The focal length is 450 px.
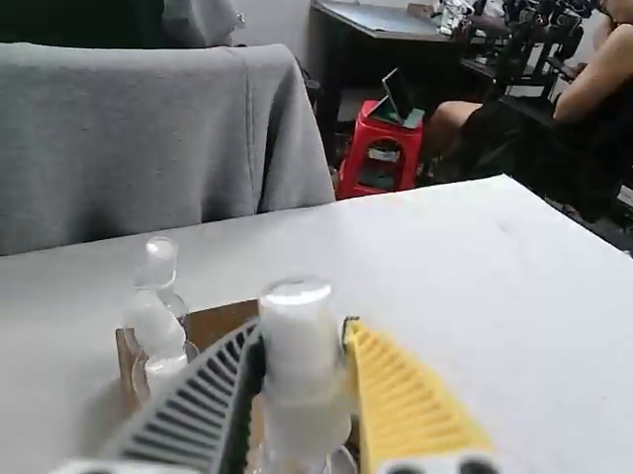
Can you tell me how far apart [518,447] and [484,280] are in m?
0.189

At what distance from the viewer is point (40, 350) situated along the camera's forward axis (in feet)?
1.200

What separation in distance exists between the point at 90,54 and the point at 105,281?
20.5 cm

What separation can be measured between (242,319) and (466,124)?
136.3 centimetres

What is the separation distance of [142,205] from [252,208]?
0.130 m

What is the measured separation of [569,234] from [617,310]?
132 millimetres

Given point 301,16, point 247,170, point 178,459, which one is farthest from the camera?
point 301,16

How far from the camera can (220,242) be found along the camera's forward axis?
493 millimetres

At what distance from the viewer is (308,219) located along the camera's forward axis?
54.8 cm

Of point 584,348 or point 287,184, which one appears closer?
point 584,348

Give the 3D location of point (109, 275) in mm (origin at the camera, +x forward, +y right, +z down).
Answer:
(442, -206, 36)

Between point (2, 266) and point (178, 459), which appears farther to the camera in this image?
point (2, 266)

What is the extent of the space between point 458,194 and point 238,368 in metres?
0.582

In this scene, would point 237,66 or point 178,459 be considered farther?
point 237,66

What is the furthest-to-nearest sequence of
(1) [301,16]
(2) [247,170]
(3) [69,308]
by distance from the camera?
1. (1) [301,16]
2. (2) [247,170]
3. (3) [69,308]

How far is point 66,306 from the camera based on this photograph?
0.405 metres

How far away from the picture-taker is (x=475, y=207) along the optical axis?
608 mm

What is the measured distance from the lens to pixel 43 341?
0.373 metres

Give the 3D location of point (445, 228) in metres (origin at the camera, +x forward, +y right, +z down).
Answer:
(0.564, 0.161, -0.013)

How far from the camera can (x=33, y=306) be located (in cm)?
40.1

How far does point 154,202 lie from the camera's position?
490 millimetres

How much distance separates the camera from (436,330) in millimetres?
427

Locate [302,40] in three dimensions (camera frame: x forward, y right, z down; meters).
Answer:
(2.148, -0.077, -0.950)
